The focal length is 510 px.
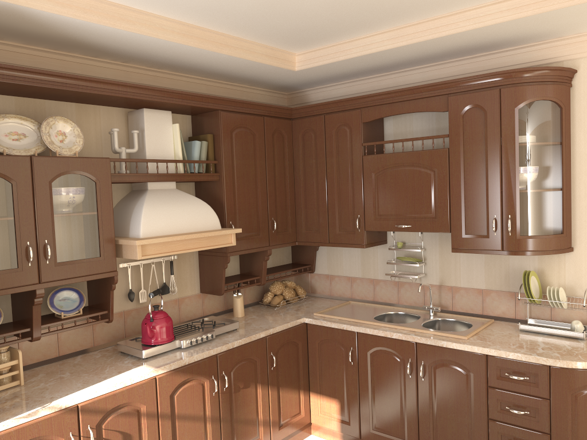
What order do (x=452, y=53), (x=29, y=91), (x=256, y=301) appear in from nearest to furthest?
(x=29, y=91) < (x=452, y=53) < (x=256, y=301)

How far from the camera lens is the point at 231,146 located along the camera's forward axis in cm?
334

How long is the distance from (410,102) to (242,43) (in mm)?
1094

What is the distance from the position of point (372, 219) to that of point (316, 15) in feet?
4.51

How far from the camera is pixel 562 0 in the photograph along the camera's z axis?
2349 millimetres

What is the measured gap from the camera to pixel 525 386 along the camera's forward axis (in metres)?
2.56

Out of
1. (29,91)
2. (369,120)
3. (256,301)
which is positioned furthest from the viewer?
(256,301)

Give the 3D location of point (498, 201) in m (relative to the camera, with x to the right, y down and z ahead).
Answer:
(1.16, -0.10, 2.87)

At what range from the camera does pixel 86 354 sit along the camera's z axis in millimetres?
2848

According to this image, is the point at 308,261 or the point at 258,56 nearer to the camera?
the point at 258,56

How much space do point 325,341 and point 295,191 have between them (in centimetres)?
113

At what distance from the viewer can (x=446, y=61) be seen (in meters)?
3.27

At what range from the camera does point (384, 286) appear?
373cm

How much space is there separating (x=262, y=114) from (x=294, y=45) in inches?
22.6

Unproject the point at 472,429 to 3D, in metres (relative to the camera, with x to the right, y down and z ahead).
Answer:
(0.97, 1.14, 2.77)

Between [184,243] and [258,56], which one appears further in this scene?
[258,56]

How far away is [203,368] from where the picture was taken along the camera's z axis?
9.11ft

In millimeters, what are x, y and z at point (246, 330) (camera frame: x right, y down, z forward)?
(-294, 697, 3197)

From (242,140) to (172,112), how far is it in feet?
1.60

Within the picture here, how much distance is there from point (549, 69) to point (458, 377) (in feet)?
5.71

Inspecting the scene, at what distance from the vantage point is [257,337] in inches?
123

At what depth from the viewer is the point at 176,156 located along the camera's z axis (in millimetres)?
3138

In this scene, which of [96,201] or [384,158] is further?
[384,158]
